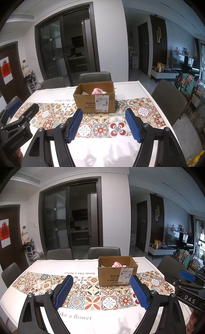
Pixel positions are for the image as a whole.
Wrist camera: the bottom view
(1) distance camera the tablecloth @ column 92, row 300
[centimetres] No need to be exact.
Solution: 38 cm
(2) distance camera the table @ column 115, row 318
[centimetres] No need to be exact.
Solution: 27 cm
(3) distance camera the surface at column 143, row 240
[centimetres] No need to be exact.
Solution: 288 cm
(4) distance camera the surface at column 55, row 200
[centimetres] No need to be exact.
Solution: 131 cm
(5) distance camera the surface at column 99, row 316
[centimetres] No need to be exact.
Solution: 29 cm
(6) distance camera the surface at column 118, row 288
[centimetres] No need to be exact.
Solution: 47 cm
